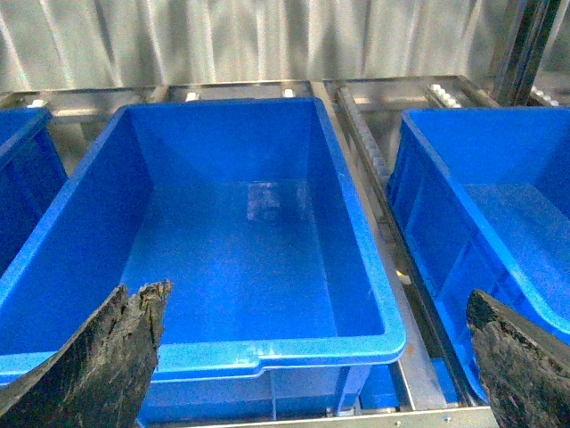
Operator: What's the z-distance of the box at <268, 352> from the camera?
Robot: Looks like 266mm.
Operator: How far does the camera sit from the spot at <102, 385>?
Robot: 74mm or so.
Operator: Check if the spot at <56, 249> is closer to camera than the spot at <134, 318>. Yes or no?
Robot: No.
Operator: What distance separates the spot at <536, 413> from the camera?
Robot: Depth: 75mm.
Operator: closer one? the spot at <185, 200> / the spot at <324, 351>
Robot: The spot at <324, 351> is nearer.
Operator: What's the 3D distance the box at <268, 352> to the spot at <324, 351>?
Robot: roughly 43mm
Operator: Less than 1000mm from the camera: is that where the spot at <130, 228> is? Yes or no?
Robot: Yes.
